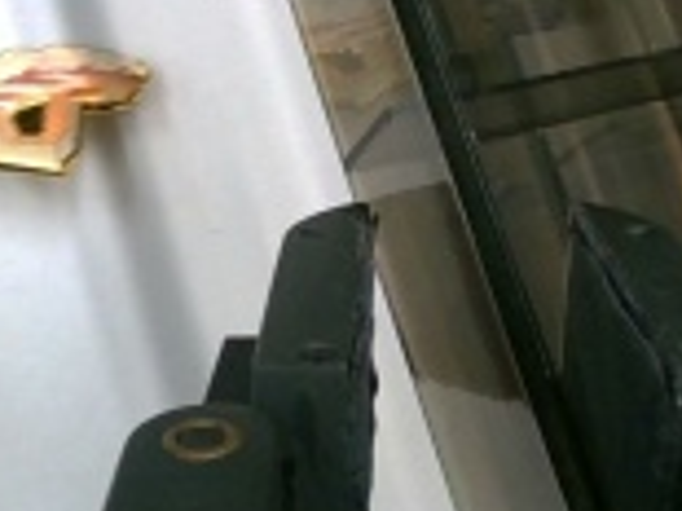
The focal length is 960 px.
Operator: depth of the spot at <138, 292>
Robot: The distance from the camera to the spot at <138, 292> comes out to 17.2 cm.
Operator: Compute the norm of the vector from the spot at <121, 407> to the spot at <266, 151>.
Robot: The estimated distance from the spot at <266, 151> to the spot at <121, 407> is 5.5 cm.
Operator: I'd like the distance from the camera to the spot at <165, 345>.
Robot: Relative to the camera, the spot at <165, 345> sits at a depth of 17.1 cm.
Operator: Estimate the camera's range to the spot at <591, 262>.
Robot: From where the picture was taken, the spot at <591, 262> is about 9.1 cm away.
Operator: distance from camera to the spot at <37, 319>?
Robot: The photo places the spot at <37, 319> at a depth of 16.6 cm.
Operator: the depth at the spot at <266, 151>?
Robot: Looking through the camera, the spot at <266, 151> is about 18.5 cm away.
Operator: Tell me how far it is between the spot at <165, 345> and the spot at <37, 319>.
Robot: The spot at <165, 345> and the spot at <37, 319> are 2.2 cm apart.
